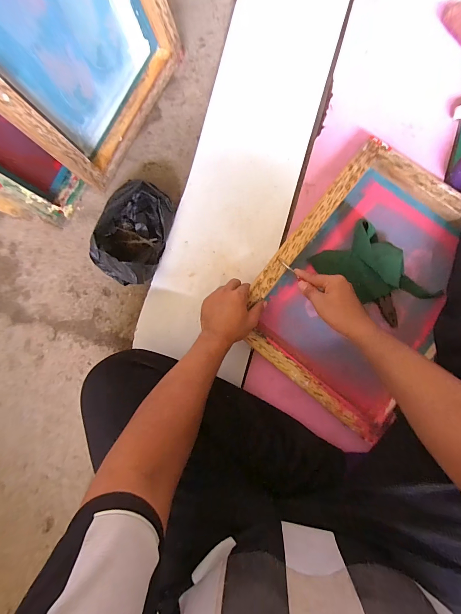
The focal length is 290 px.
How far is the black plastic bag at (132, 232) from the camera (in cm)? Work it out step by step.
Edges: (152, 184), (112, 278)
Actual span ≈ 20.7 cm
Span in pixels = √((152 - 112)² + (278 - 184)²) = 102 px
Distance = focal length · actual span / span in pixels = 290 · 20.7 / 102 = 58.9 cm
